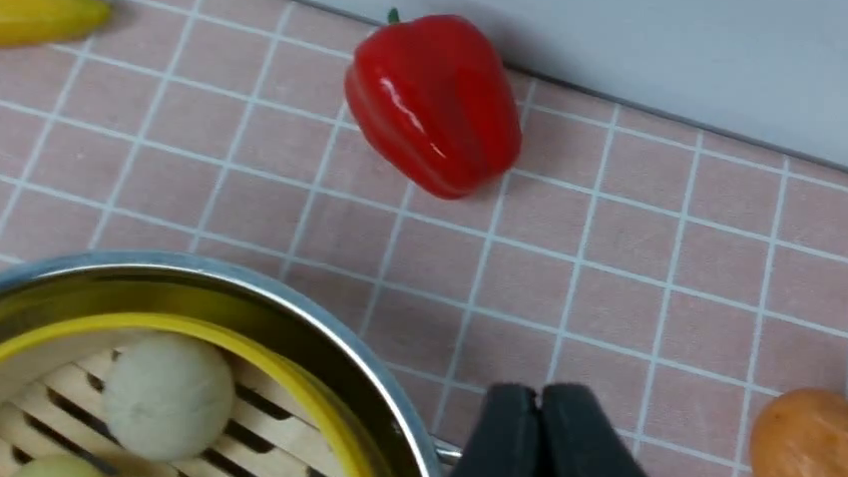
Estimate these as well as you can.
Tell me the distance between the camera and the red pepper near (427, 87). In cm, please. Roughly is fine. 42 cm.
will need to grip the red pepper near (427, 87), how wide is it
In cm, please. Roughly is fine. 9 cm.
